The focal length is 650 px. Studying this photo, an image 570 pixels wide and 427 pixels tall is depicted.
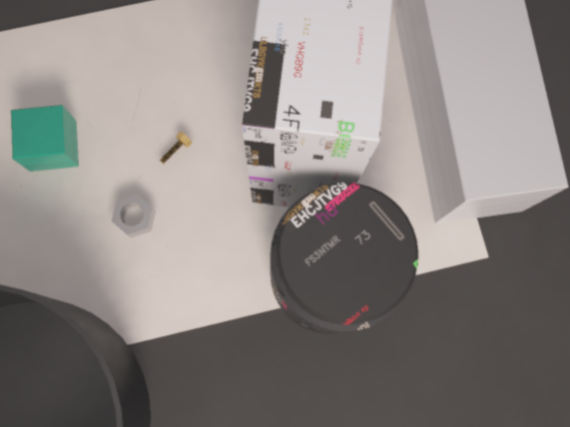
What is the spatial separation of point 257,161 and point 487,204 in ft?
0.52

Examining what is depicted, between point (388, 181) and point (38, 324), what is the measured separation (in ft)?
0.87

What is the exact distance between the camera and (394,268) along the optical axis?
1.106 ft

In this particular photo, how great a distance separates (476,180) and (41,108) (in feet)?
0.95

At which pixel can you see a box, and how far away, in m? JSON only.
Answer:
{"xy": [477, 91], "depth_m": 0.405}

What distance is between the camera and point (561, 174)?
39.6 centimetres

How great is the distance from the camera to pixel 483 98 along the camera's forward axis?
404 millimetres

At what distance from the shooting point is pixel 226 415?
1.441 ft

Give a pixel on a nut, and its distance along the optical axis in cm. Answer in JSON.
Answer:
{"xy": [126, 206], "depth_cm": 45.3}

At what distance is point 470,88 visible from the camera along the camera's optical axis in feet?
1.33

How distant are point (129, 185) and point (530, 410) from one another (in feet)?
1.05

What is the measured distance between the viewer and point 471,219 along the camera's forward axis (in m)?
0.47

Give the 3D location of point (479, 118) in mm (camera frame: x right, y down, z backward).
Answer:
(120, -59, -402)

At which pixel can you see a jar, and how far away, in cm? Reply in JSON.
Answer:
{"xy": [342, 258], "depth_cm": 33.8}

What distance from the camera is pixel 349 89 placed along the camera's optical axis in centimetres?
30.3

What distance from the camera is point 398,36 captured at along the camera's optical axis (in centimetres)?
49.2

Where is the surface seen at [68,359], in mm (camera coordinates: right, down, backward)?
(-146, 98, -438)
